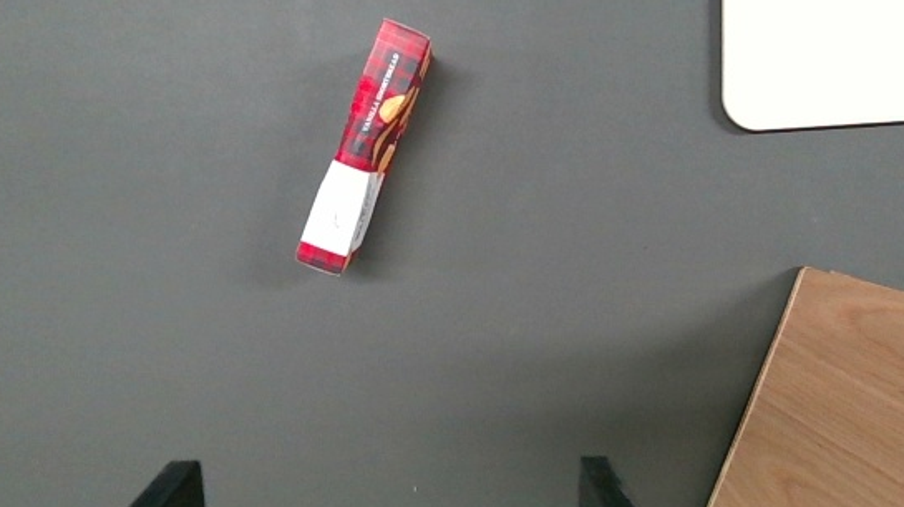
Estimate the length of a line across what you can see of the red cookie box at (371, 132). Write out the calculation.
Actual size ≈ 20.9 cm
Edge pixels: (320, 269), (410, 28)
Size in pixels = √((410 − 320)² + (269 − 28)²) = 257 px
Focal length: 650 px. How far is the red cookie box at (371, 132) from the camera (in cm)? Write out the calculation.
Depth = focal length × actual size / size in pixels = 650 × 20.9 / 257 = 52.9 cm
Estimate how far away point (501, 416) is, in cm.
66.4
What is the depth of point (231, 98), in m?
0.62
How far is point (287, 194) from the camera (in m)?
0.63
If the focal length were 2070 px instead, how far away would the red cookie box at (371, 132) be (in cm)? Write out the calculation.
Depth = focal length × actual size / size in pixels = 2070 × 20.9 / 257 = 168.3 cm
